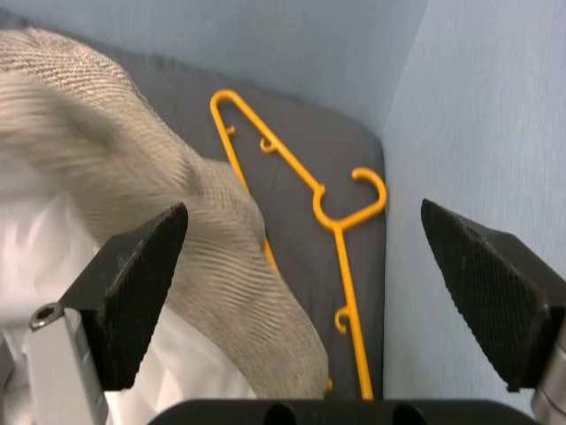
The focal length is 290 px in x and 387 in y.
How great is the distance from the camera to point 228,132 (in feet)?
1.511

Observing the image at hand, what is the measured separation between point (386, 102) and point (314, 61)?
0.439 ft

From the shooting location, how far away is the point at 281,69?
522 millimetres

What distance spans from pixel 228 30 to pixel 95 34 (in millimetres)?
305

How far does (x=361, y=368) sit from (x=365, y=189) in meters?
0.206

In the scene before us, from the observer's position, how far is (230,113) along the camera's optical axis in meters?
0.491

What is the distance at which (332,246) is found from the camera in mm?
389

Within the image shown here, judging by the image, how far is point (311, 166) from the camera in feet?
1.506

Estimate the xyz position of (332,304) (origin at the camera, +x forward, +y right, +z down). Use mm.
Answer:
(354, 65, 83)

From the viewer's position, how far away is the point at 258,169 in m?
0.437

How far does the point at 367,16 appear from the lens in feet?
1.418

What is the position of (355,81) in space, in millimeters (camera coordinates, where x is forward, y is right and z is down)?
(496, 130, -173)

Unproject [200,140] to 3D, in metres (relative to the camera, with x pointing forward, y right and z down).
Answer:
(0.457, -0.127, -0.088)

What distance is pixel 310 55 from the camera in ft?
1.619

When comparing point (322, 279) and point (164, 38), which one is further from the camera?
point (164, 38)

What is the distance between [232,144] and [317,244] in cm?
18.1

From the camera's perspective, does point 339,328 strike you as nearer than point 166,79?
Yes

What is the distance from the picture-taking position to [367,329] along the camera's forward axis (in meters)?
0.354

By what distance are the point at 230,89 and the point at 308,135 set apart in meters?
0.158

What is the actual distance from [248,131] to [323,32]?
6.70 inches

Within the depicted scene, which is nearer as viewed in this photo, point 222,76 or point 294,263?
point 294,263
